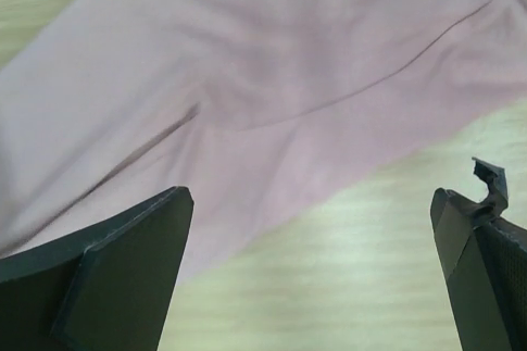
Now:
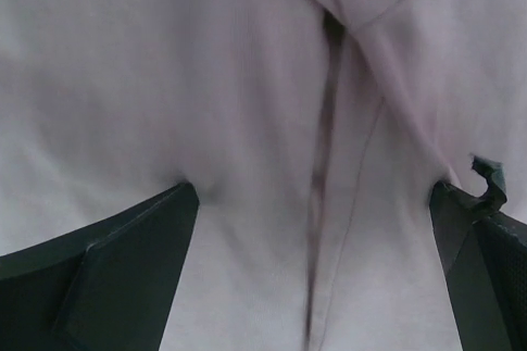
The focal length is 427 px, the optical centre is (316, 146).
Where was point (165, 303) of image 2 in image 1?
on the gripper
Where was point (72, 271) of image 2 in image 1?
on the gripper
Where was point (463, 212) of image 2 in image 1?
on the gripper
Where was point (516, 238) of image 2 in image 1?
on the gripper
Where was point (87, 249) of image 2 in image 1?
on the gripper
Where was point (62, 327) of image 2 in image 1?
on the gripper
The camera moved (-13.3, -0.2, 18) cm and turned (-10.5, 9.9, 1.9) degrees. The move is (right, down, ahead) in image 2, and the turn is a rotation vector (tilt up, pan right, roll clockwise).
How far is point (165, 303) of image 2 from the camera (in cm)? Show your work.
Match in image 1: it moves with the camera, so can't triangulate
Depth by eye ~ 12.9 cm
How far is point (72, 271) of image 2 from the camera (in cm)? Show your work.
Match in image 1: it moves with the camera, so can't triangulate
Depth by eye ~ 8.0 cm
